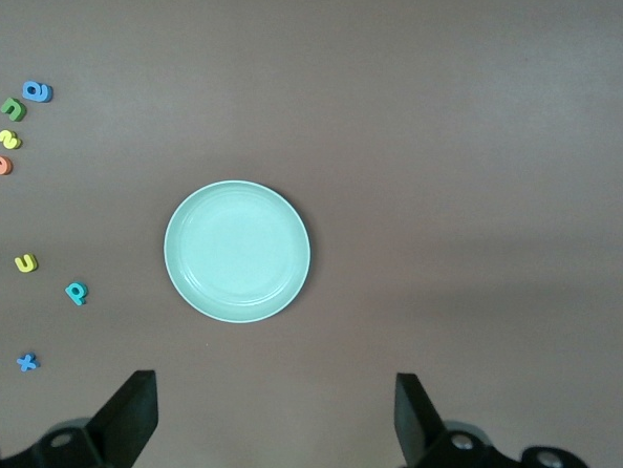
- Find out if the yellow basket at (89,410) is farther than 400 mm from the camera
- no yellow basket in this image
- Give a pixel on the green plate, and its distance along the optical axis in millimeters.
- (236,251), 566 mm
